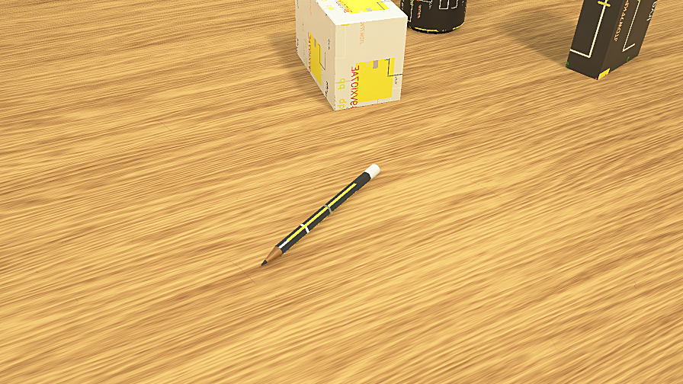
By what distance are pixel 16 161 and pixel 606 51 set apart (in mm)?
534

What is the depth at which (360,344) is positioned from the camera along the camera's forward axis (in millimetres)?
345

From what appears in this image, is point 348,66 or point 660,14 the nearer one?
point 348,66

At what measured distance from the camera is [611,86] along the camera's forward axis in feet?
1.95

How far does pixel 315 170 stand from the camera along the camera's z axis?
47.5 centimetres

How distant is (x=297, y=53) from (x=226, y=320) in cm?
35.4

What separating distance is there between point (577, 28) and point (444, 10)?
0.14 meters

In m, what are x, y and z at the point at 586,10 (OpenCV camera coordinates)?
(0.235, -0.175, 0.580)

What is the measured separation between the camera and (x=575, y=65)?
613mm

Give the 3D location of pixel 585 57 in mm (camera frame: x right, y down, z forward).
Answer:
(243, -134, 601)

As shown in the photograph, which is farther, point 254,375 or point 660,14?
point 660,14

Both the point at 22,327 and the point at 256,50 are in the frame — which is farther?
the point at 256,50

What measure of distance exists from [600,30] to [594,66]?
36 mm

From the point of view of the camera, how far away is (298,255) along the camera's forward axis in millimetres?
400

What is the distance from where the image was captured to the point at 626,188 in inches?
18.29

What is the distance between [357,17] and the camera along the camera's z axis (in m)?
0.51

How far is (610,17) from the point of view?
0.57 metres

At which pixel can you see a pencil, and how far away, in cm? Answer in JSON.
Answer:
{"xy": [322, 213], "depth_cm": 42.2}

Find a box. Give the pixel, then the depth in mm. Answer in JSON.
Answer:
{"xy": [352, 49], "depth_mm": 513}
